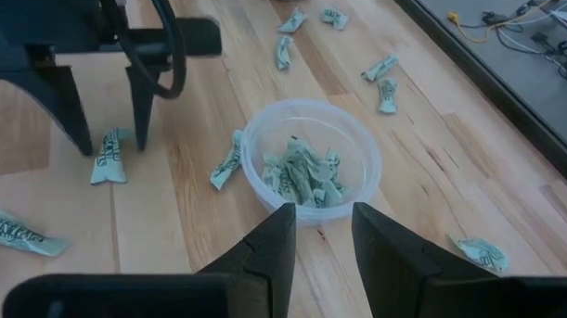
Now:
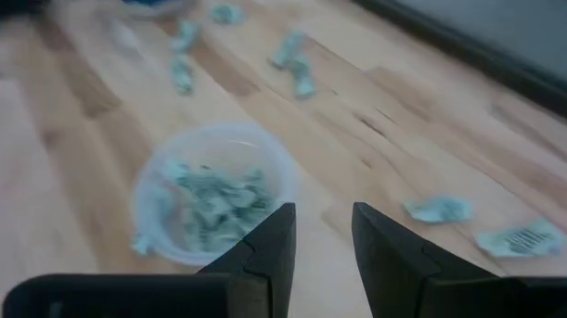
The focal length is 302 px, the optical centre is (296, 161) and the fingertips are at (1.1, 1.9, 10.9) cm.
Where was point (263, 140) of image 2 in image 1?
[352, 128]
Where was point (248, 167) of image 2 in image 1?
[330, 150]
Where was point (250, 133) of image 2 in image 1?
[342, 117]
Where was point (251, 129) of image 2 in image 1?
[343, 113]
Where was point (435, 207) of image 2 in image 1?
[477, 246]
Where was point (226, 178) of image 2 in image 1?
[310, 152]
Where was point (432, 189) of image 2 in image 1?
[477, 233]
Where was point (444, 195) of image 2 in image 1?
[486, 240]
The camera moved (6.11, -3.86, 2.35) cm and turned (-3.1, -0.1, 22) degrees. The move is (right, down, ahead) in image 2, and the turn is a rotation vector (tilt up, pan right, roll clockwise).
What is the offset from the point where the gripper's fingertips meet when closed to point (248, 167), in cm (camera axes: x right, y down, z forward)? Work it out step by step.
Same point in image 1: (330, 150)
Lens distortion: small
Without the rotation = (330, 150) rotated by (3.1, 0.1, -22) degrees = (321, 122)
Shift in x = 321 - 248 = 73 px
Pixels from centre = 321 - 296 = 25 px
Depth = (focal length × move right - pixels from centre × move ahead) / shift = (302 × 6.11 - 25 × 2.35) / 73 = (1845.22 - 58.75) / 73 = 1786.47 / 73 = 24.5 cm
Right of the camera = (x - centre x) × depth / focal length = (248 - 296) × 24.5 / 302 = -3.9 cm
Down from the camera = (y - centre y) × depth / focal length = (167 - 161) × 24.5 / 302 = 0.5 cm
Offset = (right, down, depth) - fingertips = (-3.9, 0.5, 24.5) - (1.1, 1.9, 10.9) = (-5.0, -1.4, 13.6) cm
Between the fingers? no
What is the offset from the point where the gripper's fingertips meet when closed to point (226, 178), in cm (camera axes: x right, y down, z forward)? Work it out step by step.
Same point in image 1: (310, 152)
Lens distortion: small
Without the rotation = (310, 152) rotated by (3.1, 0.1, -22) degrees = (303, 131)
Shift in x = 303 - 226 = 77 px
Pixels from centre = 303 - 296 = 7 px
Depth = (focal length × move right - pixels from centre × move ahead) / shift = (302 × 6.11 - 7 × 2.35) / 77 = (1845.22 - 16.45) / 77 = 1828.77 / 77 = 23.8 cm
Right of the camera = (x - centre x) × depth / focal length = (226 - 296) × 23.8 / 302 = -5.5 cm
Down from the camera = (y - centre y) × depth / focal length = (178 - 161) × 23.8 / 302 = 1.3 cm
Offset = (right, down, depth) - fingertips = (-5.5, 1.3, 23.8) - (1.1, 1.9, 10.9) = (-6.6, -0.6, 12.9) cm
Between the fingers? no
